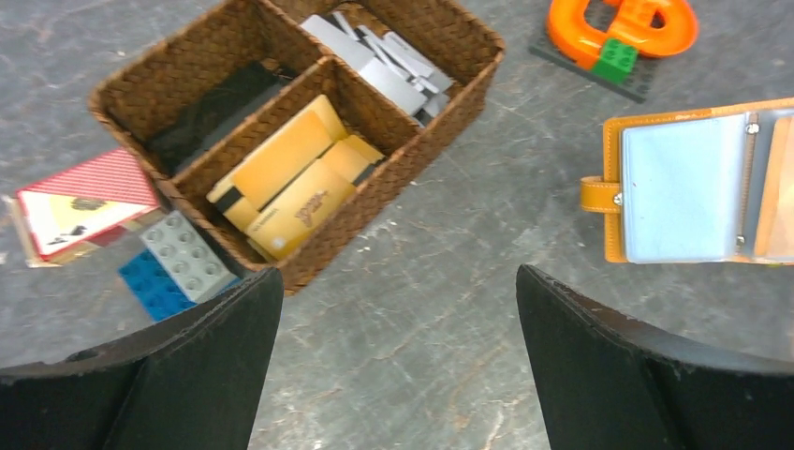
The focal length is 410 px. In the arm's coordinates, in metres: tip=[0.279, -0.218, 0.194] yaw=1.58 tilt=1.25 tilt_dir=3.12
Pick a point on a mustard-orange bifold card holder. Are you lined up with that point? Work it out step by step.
Mustard-orange bifold card holder: at (690, 196)
Where the gripper would land if lowered vertically: (380, 332)
Offset right in the image ≈ 0.187 m
Offset up in the image ≈ 0.068 m
Image right, in the arm's axes = (cos(yaw), sin(yaw)) = (cos(1.58), sin(1.58)) = (-0.009, 1.000)
Image up, in the arm's axes = (-sin(yaw), cos(yaw)) = (-1.000, -0.009)
Move = offset right × image right + offset up × image up = 0.187 × (-0.009, 1.000) + 0.068 × (-1.000, -0.009) = (-0.070, 0.186) m
New position = tip + move = (0.279, -0.218) + (-0.070, 0.186) = (0.209, -0.032) m
Distance to move = √((-0.070)² + 0.186²) = 0.199 m
Lined up (within 0.02 m)? 0.199 ≥ 0.02, so no
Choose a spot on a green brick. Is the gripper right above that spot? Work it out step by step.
Green brick: at (613, 67)
Where the gripper would land if lowered vertically: (380, 332)
Offset right in the image ≈ 0.219 m
Offset up in the image ≈ 0.242 m
Image right, in the arm's axes = (cos(yaw), sin(yaw)) = (cos(1.58), sin(1.58)) = (-0.009, 1.000)
Image up, in the arm's axes = (-sin(yaw), cos(yaw)) = (-1.000, -0.009)
Move = offset right × image right + offset up × image up = 0.219 × (-0.009, 1.000) + 0.242 × (-1.000, -0.009) = (-0.244, 0.217) m
New position = tip + move = (0.279, -0.218) + (-0.244, 0.217) = (0.035, -0.001) m
Distance to move = √((-0.244)² + 0.217²) = 0.327 m
Lined up (within 0.02 m)? 0.327 ≥ 0.02, so no
